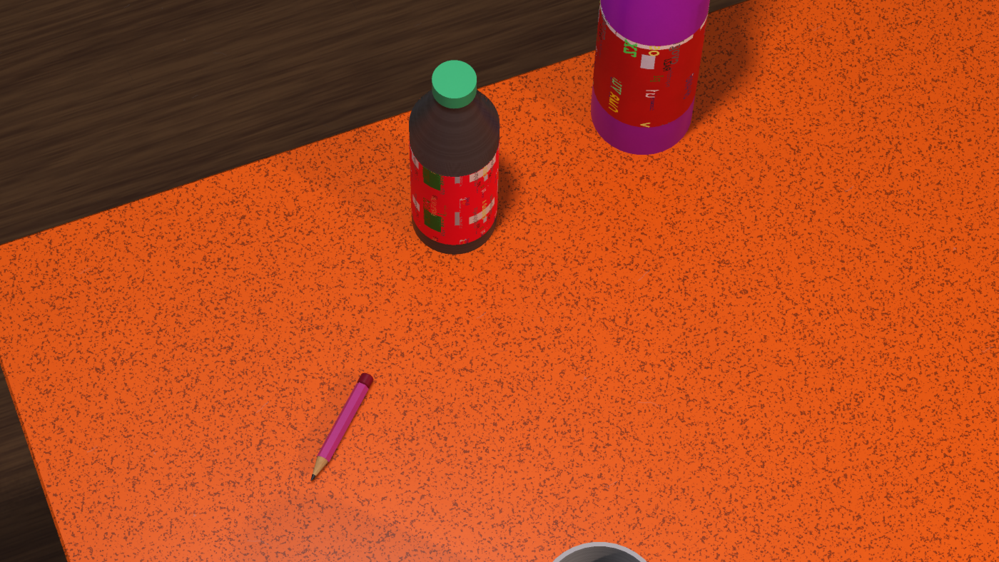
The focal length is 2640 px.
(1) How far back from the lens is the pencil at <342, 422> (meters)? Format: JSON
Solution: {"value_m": 1.85}
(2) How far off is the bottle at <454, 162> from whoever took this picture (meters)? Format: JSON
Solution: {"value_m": 1.80}
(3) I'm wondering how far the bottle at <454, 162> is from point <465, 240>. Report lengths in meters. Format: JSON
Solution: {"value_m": 0.11}
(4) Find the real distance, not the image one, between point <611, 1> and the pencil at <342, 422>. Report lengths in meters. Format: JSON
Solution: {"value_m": 0.35}
